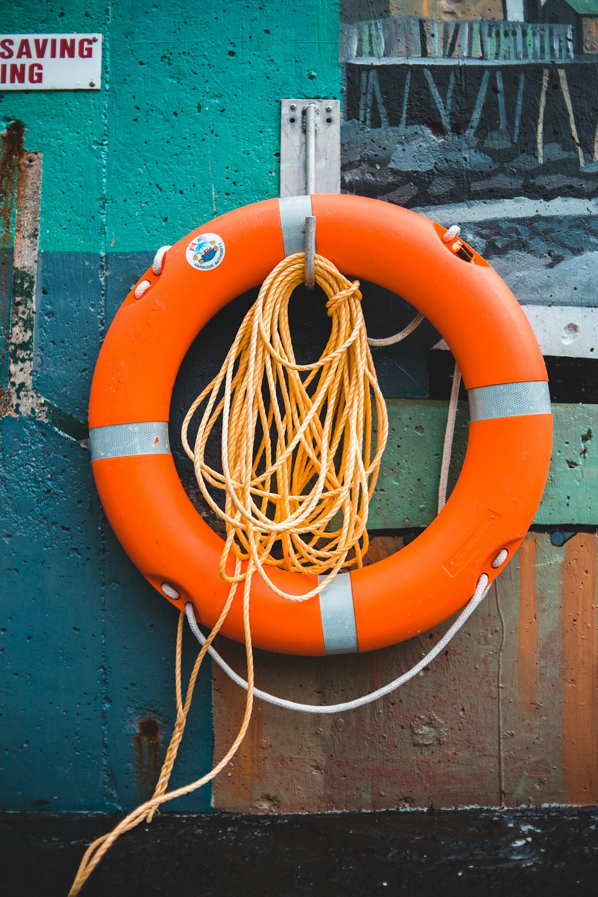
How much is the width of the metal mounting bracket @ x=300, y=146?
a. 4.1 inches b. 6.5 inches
a
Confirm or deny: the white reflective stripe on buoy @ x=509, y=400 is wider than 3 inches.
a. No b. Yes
a
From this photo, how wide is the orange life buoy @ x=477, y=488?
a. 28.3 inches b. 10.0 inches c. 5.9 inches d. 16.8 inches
a
